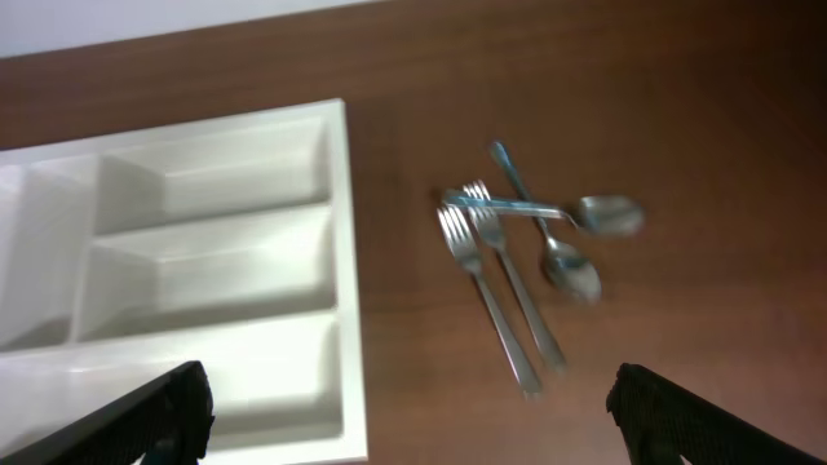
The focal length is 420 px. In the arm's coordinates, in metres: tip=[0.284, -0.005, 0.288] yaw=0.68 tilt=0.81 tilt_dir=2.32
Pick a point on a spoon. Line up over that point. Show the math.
Spoon: pixel (570, 270)
Where the gripper would land: (434, 394)
Offset right in the image: about 0.127 m
Offset up in the image: about 0.108 m
Image right, in the arm's axes = (cos(yaw), sin(yaw)) = (cos(0.68), sin(0.68)) = (0.778, 0.629)
Image up, in the arm's axes = (-sin(yaw), cos(yaw)) = (-0.629, 0.778)
Move = offset right * image right + offset up * image up = 0.127 * (0.778, 0.629) + 0.108 * (-0.629, 0.778) = (0.031, 0.164) m
Target = tip + move = (0.284, -0.005) + (0.031, 0.164) = (0.315, 0.159) m
Distance to move = sqrt(0.031^2 + 0.164^2) = 0.167 m
Lined up already (within 0.02 m)? 0.167 >= 0.02, so no
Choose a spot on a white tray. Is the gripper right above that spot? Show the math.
White tray: pixel (178, 252)
Where the gripper would land: (434, 394)
Offset right in the image: about -0.264 m
Offset up in the image: about 0.135 m
Image right, in the arm's axes = (cos(yaw), sin(yaw)) = (cos(0.68), sin(0.68)) = (0.778, 0.629)
Image up, in the arm's axes = (-sin(yaw), cos(yaw)) = (-0.629, 0.778)
Move = offset right * image right + offset up * image up = -0.264 * (0.778, 0.629) + 0.135 * (-0.629, 0.778) = (-0.290, -0.061) m
Target = tip + move = (0.284, -0.005) + (-0.290, -0.061) = (-0.006, -0.066) m
Distance to move = sqrt((-0.290)^2 + (-0.061)^2) = 0.296 m
Lined up (within 0.02 m)? 0.296 >= 0.02, so no
